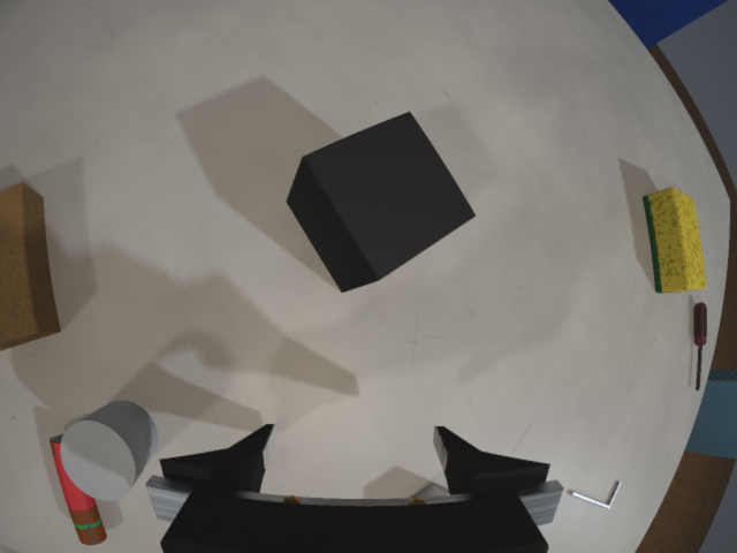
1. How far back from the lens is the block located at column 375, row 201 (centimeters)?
12.0 centimeters or so.
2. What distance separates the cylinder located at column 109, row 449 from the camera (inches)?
It's 3.5 inches away.
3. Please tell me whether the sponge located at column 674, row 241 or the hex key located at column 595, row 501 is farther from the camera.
It's the sponge.
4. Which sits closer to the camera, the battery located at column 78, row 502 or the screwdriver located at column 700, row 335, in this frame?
Should be the battery.
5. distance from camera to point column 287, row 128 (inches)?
Roughly 6.4 inches from the viewpoint.
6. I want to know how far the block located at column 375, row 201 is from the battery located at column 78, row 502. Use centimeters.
Close to 17.4 centimeters.
